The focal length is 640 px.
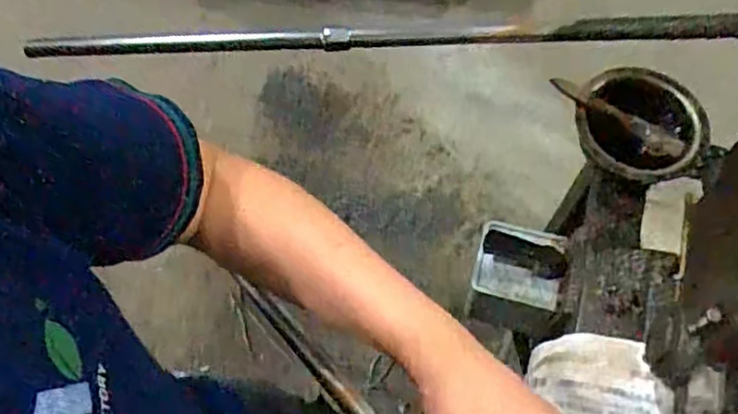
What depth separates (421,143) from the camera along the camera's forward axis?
1753mm

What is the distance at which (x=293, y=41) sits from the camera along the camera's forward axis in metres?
0.538

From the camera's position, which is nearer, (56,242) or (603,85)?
(56,242)

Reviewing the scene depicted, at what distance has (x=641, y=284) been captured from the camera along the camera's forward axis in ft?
2.129

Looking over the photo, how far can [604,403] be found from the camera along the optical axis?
58.1cm

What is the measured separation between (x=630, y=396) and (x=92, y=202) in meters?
0.476

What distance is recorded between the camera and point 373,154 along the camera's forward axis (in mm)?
1816

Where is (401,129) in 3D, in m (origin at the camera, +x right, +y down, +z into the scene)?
(0.090, -0.211, 1.760)

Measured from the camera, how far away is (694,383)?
483 millimetres

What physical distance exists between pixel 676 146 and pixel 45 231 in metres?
0.616

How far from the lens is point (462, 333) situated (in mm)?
330

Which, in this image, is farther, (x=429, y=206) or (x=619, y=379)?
(x=429, y=206)

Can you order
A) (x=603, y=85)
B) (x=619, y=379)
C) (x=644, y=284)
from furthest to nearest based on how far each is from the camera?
(x=603, y=85) > (x=644, y=284) > (x=619, y=379)

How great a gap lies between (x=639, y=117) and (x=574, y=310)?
217 mm

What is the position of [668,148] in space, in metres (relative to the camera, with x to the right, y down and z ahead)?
(0.323, -0.063, 0.694)

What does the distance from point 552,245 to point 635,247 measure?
0.086 metres

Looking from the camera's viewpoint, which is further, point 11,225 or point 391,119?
point 391,119

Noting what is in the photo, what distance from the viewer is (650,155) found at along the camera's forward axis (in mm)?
695

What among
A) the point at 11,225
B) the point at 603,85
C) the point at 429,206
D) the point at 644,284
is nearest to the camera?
the point at 11,225

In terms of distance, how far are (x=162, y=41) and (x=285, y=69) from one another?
1488 mm

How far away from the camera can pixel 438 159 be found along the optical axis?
1.765 m

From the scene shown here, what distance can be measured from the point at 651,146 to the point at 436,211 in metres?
0.881

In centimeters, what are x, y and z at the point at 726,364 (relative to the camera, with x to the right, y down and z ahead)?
(26.6, 11.8, 47.9)
